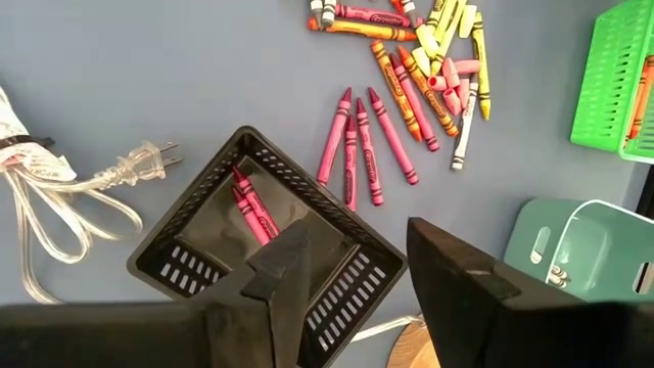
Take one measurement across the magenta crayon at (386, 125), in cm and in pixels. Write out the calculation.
Real size ≈ 9.0 cm
Edge pixels: (369, 88), (414, 183)
Apparent size = √((414 - 369)² + (183 - 88)²) = 105 px
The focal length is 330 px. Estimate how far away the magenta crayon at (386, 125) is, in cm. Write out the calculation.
Distance = focal length · real size / apparent size = 330 · 9.0 / 105 = 28.3 cm
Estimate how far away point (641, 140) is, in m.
0.352
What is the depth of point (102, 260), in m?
0.237
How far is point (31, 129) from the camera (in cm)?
21.6
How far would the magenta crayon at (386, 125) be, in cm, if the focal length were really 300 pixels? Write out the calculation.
Distance = focal length · real size / apparent size = 300 · 9.0 / 105 = 25.7 cm
